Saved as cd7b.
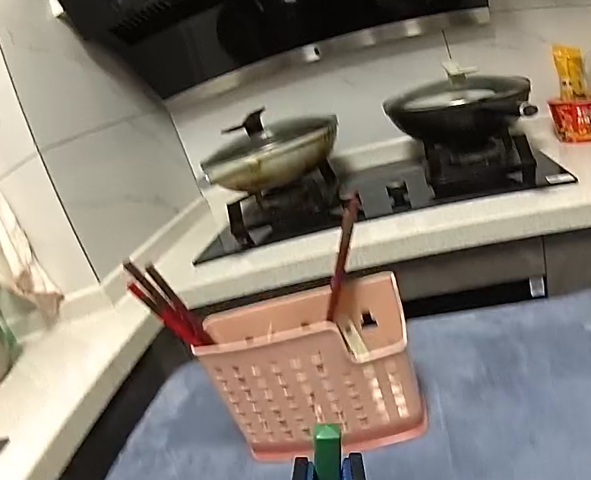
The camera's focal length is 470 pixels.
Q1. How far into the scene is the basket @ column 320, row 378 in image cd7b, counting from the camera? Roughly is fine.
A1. 15 inches

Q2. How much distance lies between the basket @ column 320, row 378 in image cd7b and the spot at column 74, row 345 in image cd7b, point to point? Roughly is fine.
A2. 23 inches

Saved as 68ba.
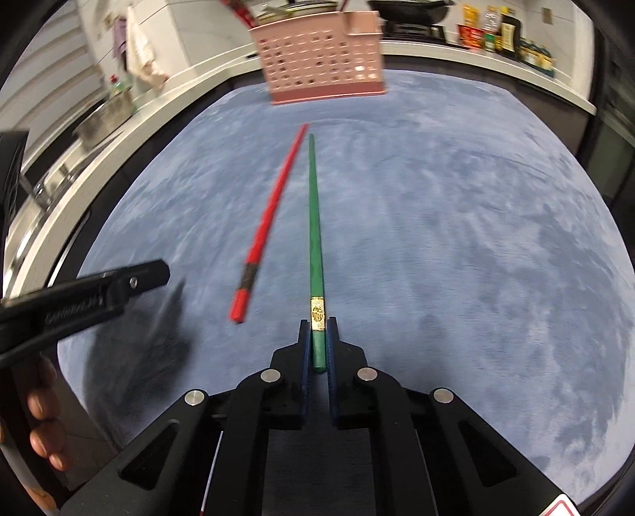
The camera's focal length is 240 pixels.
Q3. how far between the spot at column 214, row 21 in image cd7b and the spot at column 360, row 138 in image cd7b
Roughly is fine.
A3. 20 inches

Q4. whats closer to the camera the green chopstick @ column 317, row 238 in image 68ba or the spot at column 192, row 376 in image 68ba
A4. The spot at column 192, row 376 in image 68ba

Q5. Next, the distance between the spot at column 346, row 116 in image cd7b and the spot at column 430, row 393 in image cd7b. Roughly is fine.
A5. 37 inches

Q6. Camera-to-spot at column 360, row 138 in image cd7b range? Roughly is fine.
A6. 50 inches

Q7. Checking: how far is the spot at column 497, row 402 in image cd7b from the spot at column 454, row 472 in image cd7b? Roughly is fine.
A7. 4 inches

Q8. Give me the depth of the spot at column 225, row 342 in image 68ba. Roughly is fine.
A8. 5 inches

